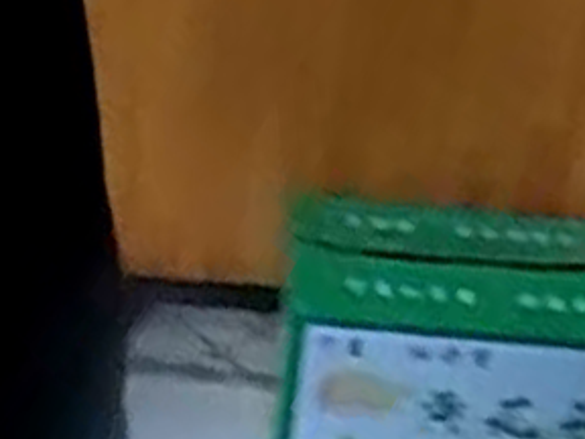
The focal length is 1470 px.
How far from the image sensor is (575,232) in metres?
1.92

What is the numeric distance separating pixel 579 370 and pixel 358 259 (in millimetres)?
297

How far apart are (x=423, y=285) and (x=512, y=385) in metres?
0.16

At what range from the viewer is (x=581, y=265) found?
1858 millimetres

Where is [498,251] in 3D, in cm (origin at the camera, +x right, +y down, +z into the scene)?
(26.4, 4.0, 188.4)

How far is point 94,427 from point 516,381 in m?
1.49

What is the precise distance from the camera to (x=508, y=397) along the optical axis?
1.79 m

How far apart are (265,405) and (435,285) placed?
0.31 meters

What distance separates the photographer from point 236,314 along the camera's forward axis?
202.7 cm

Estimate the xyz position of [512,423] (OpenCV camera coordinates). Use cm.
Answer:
(27.0, 24.9, 180.9)

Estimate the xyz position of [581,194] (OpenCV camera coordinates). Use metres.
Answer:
(0.403, -0.035, 2.043)

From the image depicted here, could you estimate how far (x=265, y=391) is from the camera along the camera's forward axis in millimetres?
1965

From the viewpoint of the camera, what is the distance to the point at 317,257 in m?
1.78

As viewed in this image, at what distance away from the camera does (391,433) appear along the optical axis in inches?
71.23

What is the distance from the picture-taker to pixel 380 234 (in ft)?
6.18

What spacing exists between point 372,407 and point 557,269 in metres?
0.29

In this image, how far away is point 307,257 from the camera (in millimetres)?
1798

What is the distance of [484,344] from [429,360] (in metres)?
0.07
